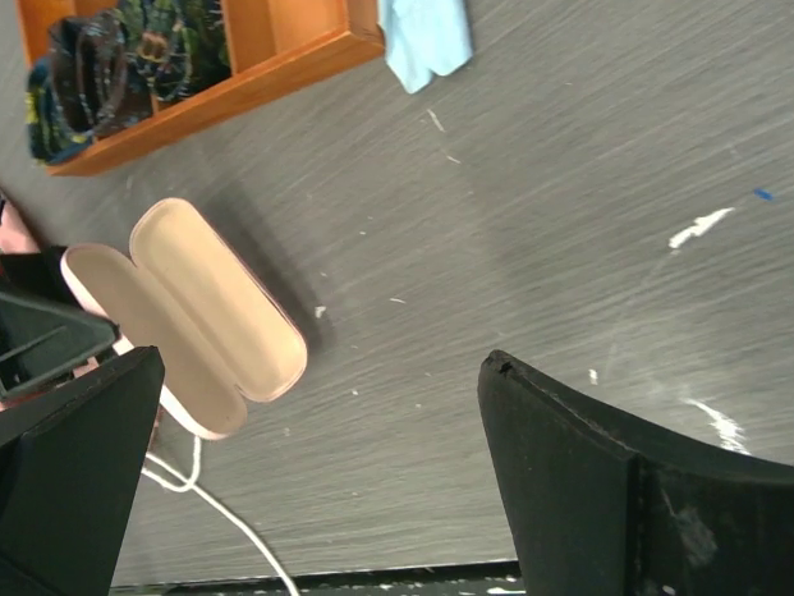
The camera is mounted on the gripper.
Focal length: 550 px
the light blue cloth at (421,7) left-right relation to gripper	Right
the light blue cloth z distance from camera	0.314 m
